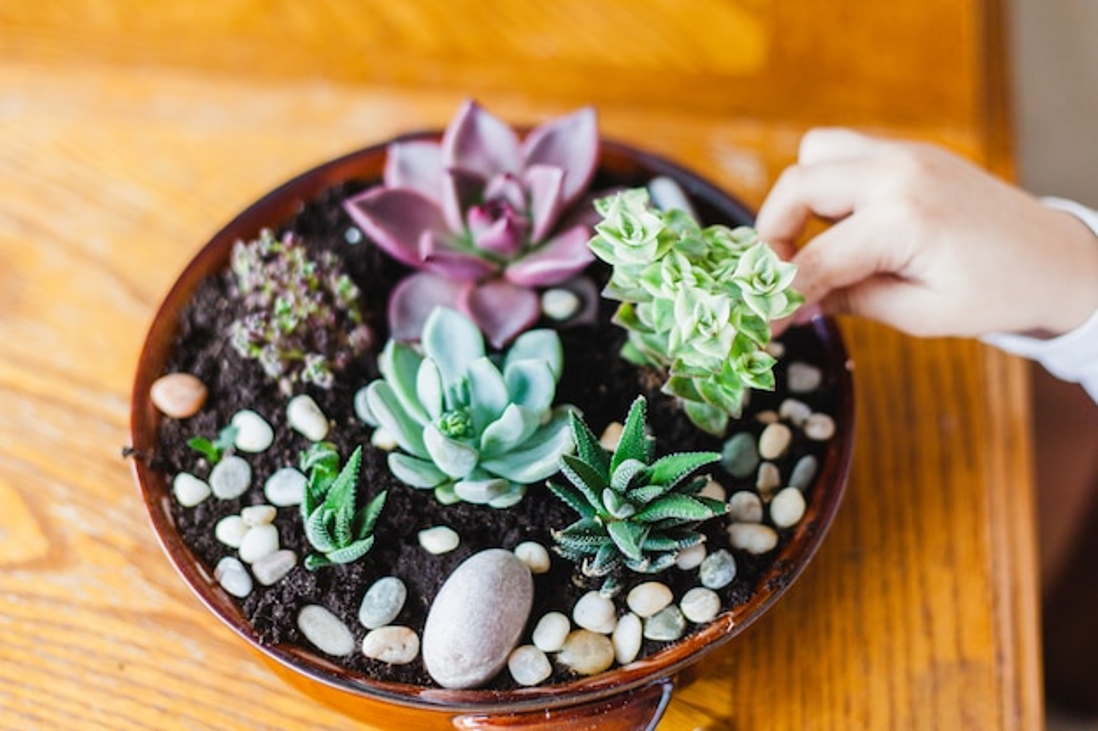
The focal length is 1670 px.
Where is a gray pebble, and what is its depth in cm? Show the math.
Location: (477, 619)
Edges: (442, 686), (513, 553)
Size in pixels = sqrt((513 - 442)**2 + (686 - 553)**2) = 151 px
Actual size ~ 4.6 cm
Depth = focal length * actual size / size in pixels = 1670 * 4.6 / 151 = 50.9 cm
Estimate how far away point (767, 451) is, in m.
0.559
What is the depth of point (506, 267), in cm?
58.6
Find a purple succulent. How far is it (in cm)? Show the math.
Location: (483, 220)
Edges: (390, 298), (597, 139)
Size in pixels = sqrt((597 - 390)**2 + (298 - 139)**2) = 261 px
Actual size ~ 9.1 cm
Depth = focal length * actual size / size in pixels = 1670 * 9.1 / 261 = 58.2 cm
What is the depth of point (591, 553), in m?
0.516
